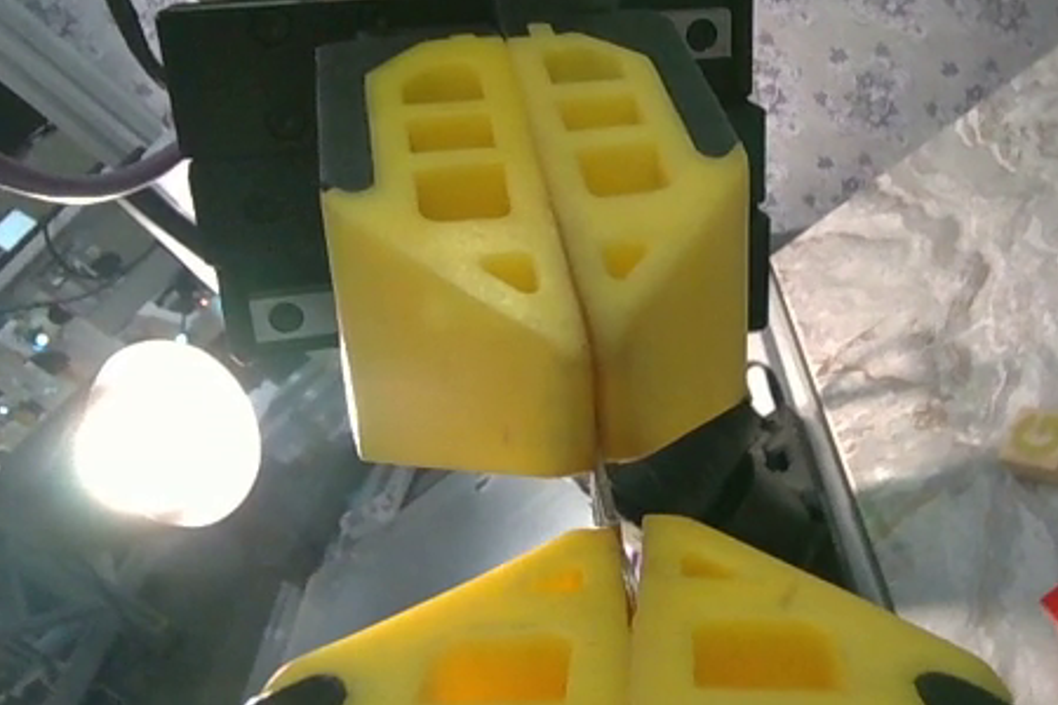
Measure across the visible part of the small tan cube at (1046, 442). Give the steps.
Physical size ≈ 3.3 cm
Opposite edges: (1037, 479), (1055, 409)
Size in the image = √((1055 - 1037)² + (479 - 409)²) = 72 px
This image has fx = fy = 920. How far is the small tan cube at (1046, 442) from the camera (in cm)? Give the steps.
Distance from the camera = focal length · physical size / size in the image = 920 · 3.3 / 72 = 42.2 cm
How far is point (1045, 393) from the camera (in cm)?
43.5
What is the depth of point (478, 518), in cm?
73.3
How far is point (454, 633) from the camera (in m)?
0.071
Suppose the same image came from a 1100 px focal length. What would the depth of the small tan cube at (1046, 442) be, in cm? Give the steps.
Distance from the camera = focal length · physical size / size in the image = 1100 · 3.3 / 72 = 50.4 cm
